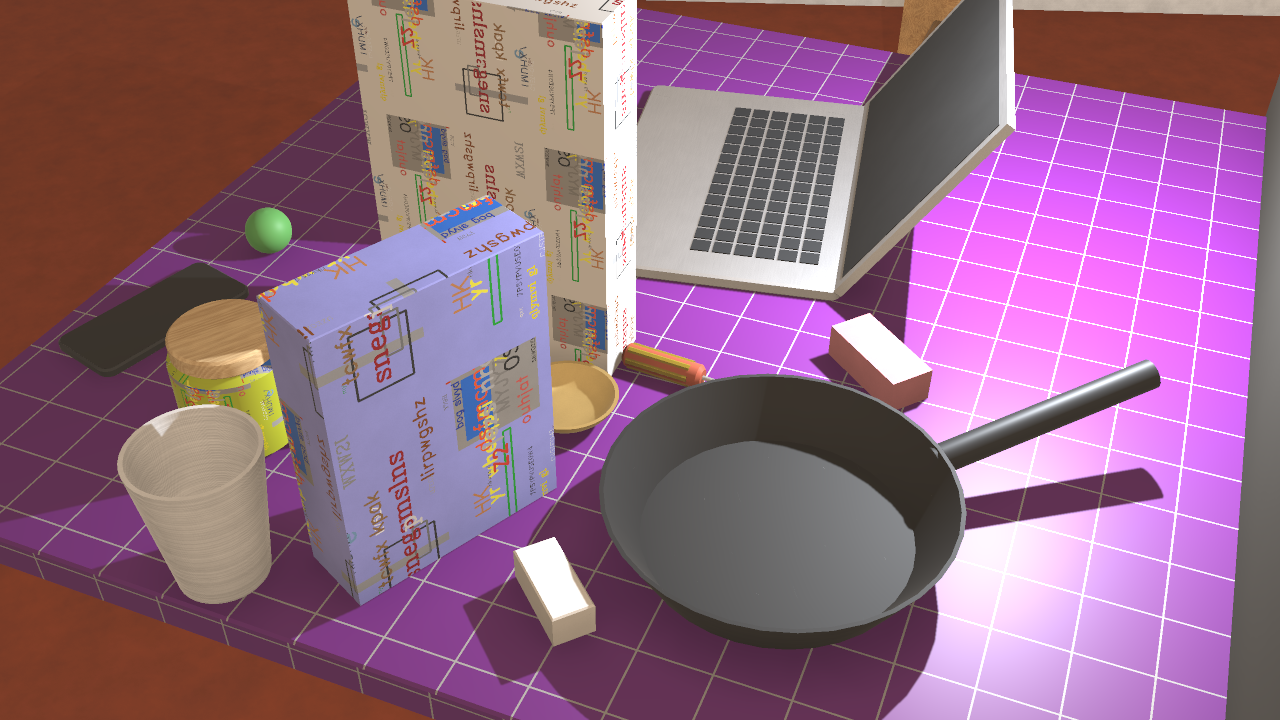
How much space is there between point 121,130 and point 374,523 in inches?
92.43

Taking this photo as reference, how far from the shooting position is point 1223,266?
1.149 metres

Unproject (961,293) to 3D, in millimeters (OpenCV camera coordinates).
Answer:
(272, -56, 1117)

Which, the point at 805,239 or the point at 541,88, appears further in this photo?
the point at 805,239

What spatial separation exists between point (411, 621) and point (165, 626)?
1.106 m

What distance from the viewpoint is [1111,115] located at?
1361mm

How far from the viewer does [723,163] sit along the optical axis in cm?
126.0

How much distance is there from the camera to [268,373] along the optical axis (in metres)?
0.914

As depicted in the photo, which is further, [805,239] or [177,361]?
[805,239]

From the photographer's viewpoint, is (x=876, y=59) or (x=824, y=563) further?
(x=876, y=59)

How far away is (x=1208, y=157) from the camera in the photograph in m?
1.295

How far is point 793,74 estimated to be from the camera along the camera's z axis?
1431 millimetres

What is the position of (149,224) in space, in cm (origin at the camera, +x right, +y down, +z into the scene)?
(-96.1, -26.5, 258.2)

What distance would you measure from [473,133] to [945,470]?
1.317 ft

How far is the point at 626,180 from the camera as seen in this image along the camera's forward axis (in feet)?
3.124

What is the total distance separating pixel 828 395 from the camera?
95.4 cm

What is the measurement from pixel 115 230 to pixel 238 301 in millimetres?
1790
